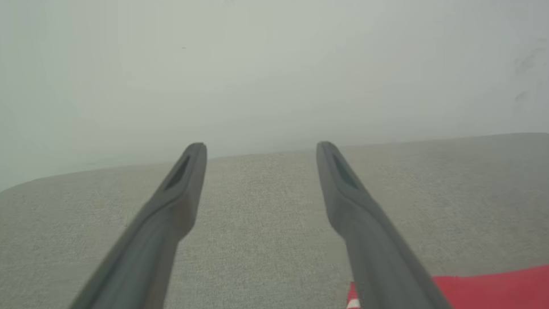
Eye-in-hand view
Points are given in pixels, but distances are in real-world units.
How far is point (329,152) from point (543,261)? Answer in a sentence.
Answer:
A string stretched from point (329,152) to point (543,261) would measure 33.0 cm.
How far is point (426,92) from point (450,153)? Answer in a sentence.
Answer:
A string stretched from point (426,92) to point (450,153) would measure 26.1 cm.
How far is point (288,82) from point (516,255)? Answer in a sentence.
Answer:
A string stretched from point (288,82) to point (516,255) would measure 47.6 cm.
